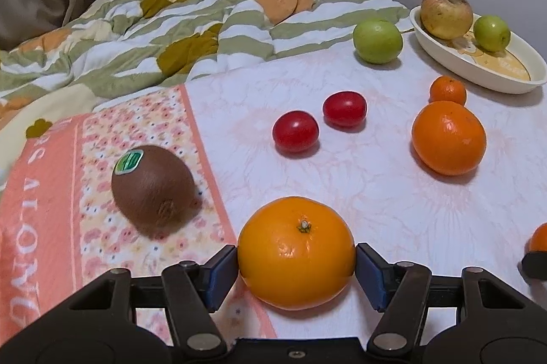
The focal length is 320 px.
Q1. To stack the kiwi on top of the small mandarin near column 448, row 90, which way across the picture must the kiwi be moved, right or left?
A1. Right.

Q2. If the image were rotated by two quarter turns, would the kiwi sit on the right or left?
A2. Right.

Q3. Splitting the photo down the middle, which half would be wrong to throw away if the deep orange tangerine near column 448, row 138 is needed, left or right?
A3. Right.

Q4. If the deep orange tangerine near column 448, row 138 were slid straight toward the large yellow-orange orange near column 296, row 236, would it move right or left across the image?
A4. Left.

